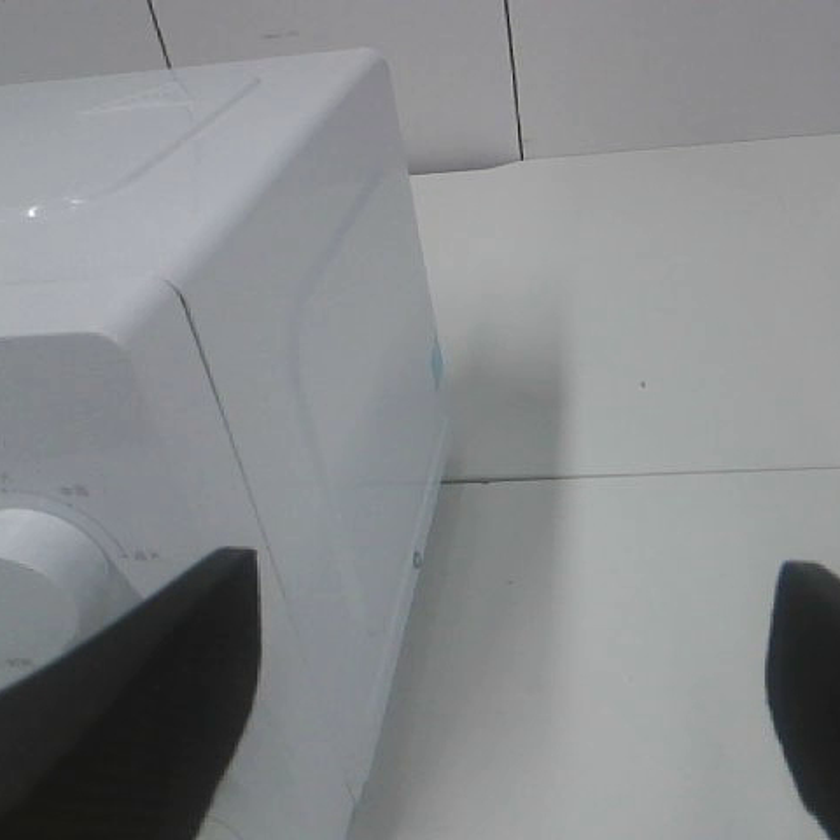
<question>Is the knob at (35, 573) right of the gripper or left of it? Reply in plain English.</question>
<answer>To bring the tool in line with the knob at (35, 573), nudge it left.</answer>
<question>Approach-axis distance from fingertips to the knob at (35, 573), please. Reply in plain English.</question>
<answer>Looking down the gripper's axis, the fingertips are behind the knob at (35, 573) by 3.6 inches.</answer>
